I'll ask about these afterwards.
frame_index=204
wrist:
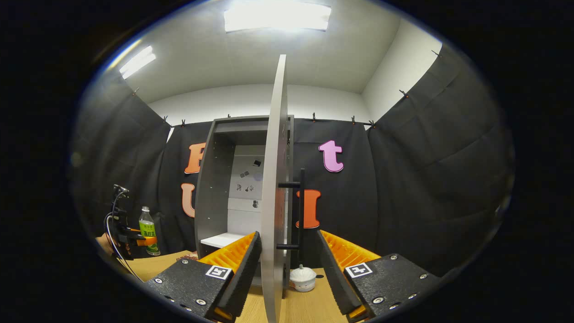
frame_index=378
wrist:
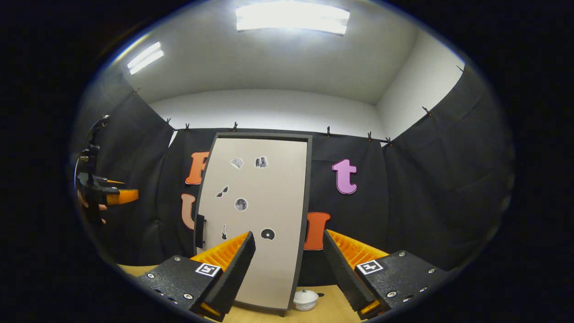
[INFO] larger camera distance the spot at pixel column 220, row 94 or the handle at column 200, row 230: spot at pixel column 220, row 94
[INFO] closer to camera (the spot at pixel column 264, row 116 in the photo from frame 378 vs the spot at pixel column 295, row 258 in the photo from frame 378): spot at pixel column 295, row 258 in the photo from frame 378
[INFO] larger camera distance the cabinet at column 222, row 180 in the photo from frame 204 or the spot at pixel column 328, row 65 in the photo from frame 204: spot at pixel column 328, row 65 in the photo from frame 204
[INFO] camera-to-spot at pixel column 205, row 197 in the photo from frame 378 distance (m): 0.466
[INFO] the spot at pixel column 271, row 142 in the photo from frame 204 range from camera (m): 0.133
